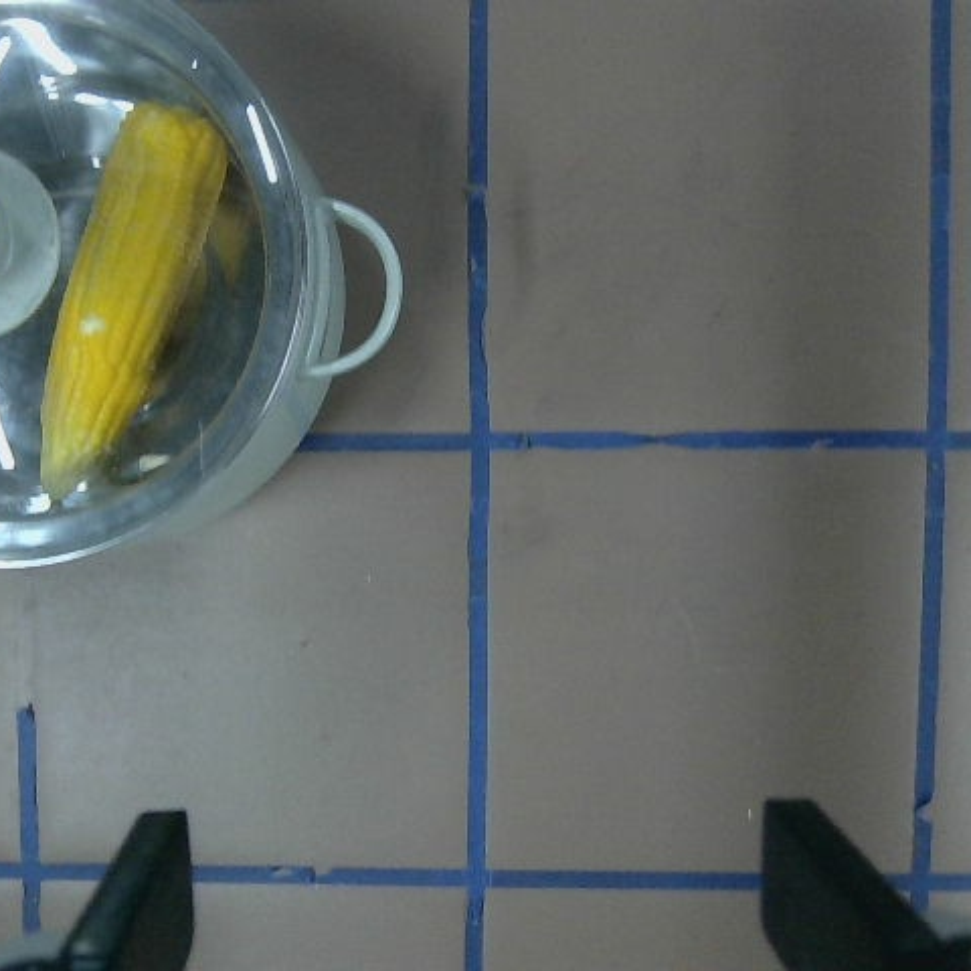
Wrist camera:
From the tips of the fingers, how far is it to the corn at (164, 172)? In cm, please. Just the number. 32.6
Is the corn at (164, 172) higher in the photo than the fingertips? yes
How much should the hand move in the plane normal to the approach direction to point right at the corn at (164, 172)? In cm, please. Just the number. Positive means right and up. (-11.3, 16.3)
